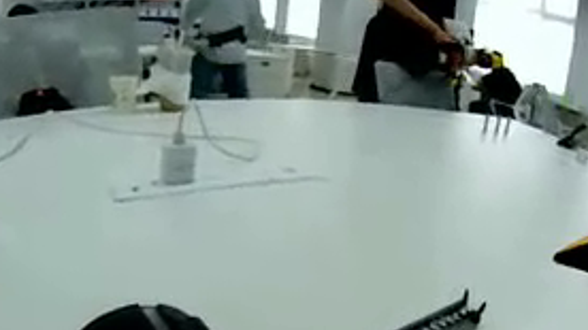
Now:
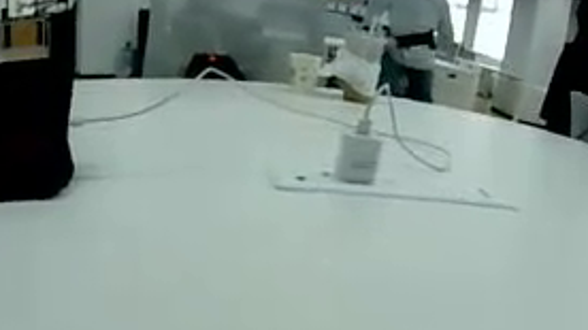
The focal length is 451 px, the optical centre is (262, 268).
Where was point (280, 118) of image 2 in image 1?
[108, 139]
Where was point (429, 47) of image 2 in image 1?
[240, 42]
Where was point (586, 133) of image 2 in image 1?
[391, 96]
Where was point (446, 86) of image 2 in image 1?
[260, 74]
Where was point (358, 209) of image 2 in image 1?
[185, 205]
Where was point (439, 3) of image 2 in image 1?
out of view
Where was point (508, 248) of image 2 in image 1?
[310, 209]
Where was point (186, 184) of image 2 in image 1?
[46, 211]
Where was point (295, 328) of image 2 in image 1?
[153, 295]
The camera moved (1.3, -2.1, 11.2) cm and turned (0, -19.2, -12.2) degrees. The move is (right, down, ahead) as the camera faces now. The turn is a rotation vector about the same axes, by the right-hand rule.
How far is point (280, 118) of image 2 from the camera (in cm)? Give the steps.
Same point in image 1: (108, 139)
Lens distortion: too large to triangulate
Depth ≈ 70.9 cm
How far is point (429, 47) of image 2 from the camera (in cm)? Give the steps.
Same point in image 1: (240, 42)
Lens distortion: too large to triangulate
Depth ≈ 264.9 cm
